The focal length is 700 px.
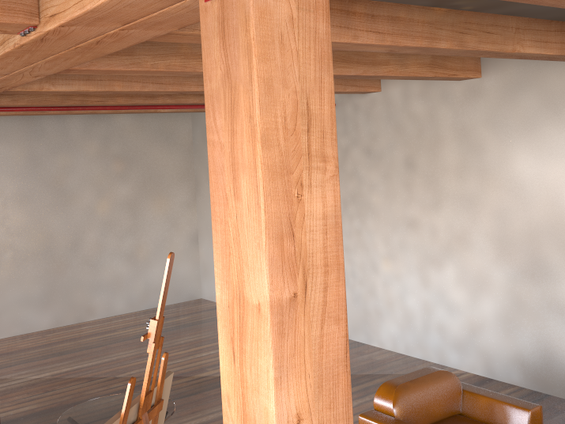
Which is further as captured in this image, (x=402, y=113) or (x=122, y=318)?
(x=122, y=318)

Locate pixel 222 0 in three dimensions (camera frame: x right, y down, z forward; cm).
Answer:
(-18, -62, 203)

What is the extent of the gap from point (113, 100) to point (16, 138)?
3.23 metres

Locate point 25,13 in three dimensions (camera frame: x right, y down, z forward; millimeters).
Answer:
(-1109, -853, 2970)

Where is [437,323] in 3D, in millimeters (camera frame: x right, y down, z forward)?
(1737, 1245, 7977)

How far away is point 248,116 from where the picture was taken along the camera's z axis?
1.98m

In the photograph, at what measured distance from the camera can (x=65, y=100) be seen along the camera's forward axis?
7510 mm

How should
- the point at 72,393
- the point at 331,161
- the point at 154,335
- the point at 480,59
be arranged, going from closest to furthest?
the point at 331,161 → the point at 154,335 → the point at 480,59 → the point at 72,393

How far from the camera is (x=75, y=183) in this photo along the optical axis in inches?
429

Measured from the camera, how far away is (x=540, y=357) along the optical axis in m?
6.94

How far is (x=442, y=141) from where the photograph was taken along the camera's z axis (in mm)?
7606

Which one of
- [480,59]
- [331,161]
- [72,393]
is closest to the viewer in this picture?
[331,161]

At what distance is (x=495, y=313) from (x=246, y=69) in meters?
6.00

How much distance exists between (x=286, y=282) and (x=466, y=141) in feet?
18.8

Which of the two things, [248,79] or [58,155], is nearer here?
[248,79]

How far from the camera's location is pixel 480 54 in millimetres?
5066

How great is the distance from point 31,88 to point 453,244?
458 cm

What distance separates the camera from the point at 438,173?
770 cm

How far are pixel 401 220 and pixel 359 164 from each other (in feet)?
3.07

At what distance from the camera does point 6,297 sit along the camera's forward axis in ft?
34.1

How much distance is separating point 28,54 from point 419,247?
5.46 m

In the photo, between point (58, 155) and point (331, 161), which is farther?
point (58, 155)

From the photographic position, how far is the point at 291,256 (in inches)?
80.0
